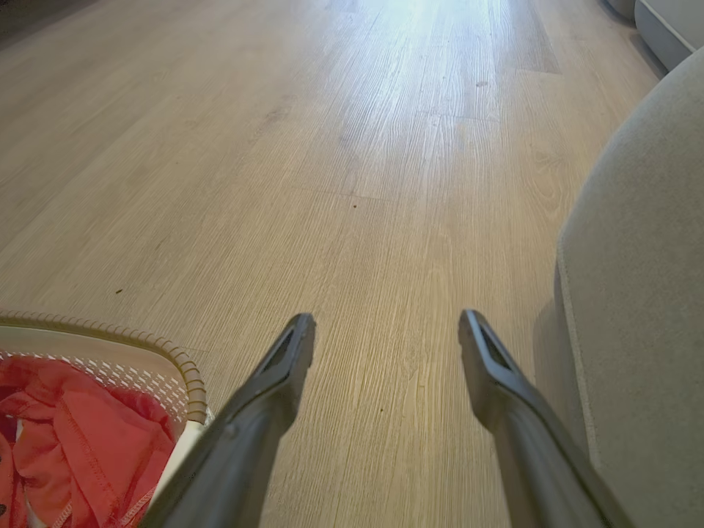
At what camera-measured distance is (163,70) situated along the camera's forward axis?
36.72 inches

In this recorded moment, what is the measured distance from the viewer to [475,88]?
857 millimetres

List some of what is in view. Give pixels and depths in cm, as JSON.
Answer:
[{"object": "basket", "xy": [189, 374], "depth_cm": 26.2}]

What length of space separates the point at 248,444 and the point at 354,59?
1061 millimetres

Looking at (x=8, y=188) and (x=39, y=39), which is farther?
(x=39, y=39)

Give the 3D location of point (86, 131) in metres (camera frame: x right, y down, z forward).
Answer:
(-0.527, -0.264, 0.757)

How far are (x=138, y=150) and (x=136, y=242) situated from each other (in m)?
0.25

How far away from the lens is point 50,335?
0.988 ft

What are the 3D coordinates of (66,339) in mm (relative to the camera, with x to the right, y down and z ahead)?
(-225, 60, 302)

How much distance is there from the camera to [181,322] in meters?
0.47

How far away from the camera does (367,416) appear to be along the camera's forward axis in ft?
1.26

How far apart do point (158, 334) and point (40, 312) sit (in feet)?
0.54

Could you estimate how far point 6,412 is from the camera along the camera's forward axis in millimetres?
310

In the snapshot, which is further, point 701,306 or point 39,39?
point 39,39

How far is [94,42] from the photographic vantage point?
1063 mm

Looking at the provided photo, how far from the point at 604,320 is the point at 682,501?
0.12m

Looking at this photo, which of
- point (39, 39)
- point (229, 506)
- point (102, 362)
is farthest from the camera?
point (39, 39)

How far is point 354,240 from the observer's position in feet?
1.80
